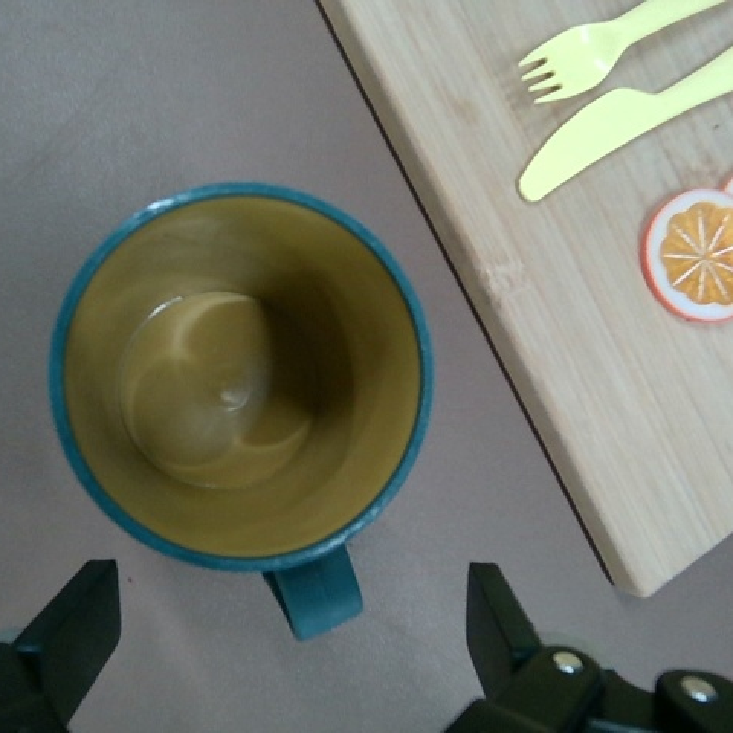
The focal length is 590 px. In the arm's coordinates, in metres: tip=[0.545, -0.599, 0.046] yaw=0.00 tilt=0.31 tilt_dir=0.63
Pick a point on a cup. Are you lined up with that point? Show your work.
Cup: at (242, 365)
Going straight down, the gripper lands at: (292, 596)
Offset right in the picture ≈ -0.008 m
Offset up in the picture ≈ 0.069 m
Picture right, in the arm's axes = (cos(yaw), sin(yaw)) = (cos(0.00), sin(0.00)) = (1.000, 0.000)
Picture up, in the arm's axes = (-sin(yaw), cos(yaw)) = (0.000, 1.000)
Move = offset right × picture right + offset up × picture up = -0.008 × (1.000, 0.000) + 0.069 × (0.000, 1.000) = (-0.008, 0.069) m
Target = tip + move = (0.545, -0.599) + (-0.008, 0.069) = (0.537, -0.530) m
Length of the move = √((-0.008)² + 0.069²) = 0.069 m
Lined up (within 0.02 m)? 0.069 ≥ 0.02, so no
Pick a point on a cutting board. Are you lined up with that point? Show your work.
Cutting board: at (672, 423)
Going straight down, the gripper lands at: (292, 596)
Offset right in the picture ≈ 0.168 m
Offset up in the picture ≈ 0.045 m
Picture right, in the arm's axes = (cos(yaw), sin(yaw)) = (cos(0.00), sin(0.00)) = (1.000, 0.000)
Picture up, in the arm's axes = (-sin(yaw), cos(yaw)) = (0.000, 1.000)
Move = offset right × picture right + offset up × picture up = 0.168 × (1.000, 0.000) + 0.045 × (0.000, 1.000) = (0.168, 0.045) m
Target = tip + move = (0.545, -0.599) + (0.168, 0.045) = (0.713, -0.554) m
Length of the move = √(0.168² + 0.045²) = 0.174 m
Lined up (within 0.02 m)? 0.174 ≥ 0.02, so no
